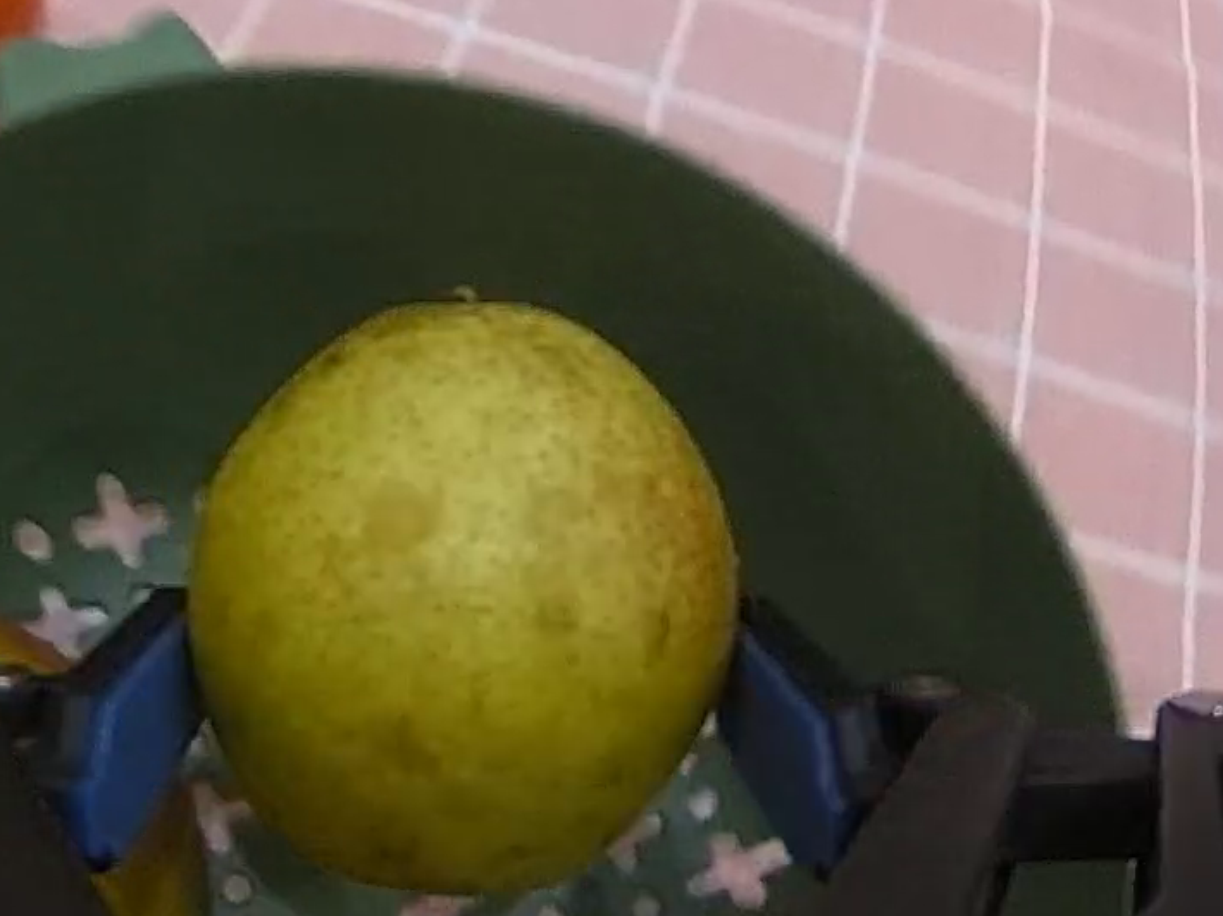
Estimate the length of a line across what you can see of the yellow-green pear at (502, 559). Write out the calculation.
Actual span ≈ 5.5 cm
Opposite edges: (255, 807), (664, 398)
Apparent span = √((664 − 255)² + (807 − 398)²) = 578 px
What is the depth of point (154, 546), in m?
0.22
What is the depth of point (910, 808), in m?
0.08
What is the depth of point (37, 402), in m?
0.19
